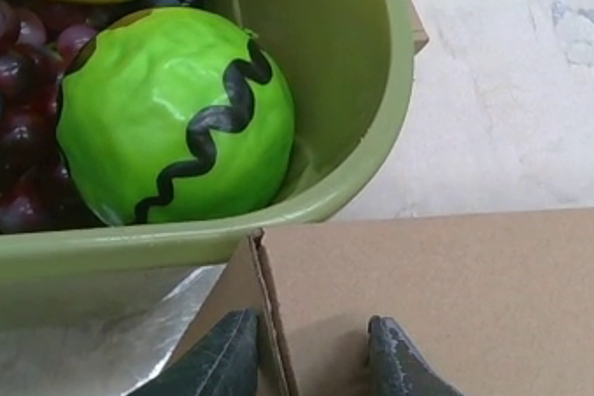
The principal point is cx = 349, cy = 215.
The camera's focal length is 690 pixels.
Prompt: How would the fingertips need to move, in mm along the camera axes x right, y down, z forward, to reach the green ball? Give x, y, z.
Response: [-44, -53, 58]

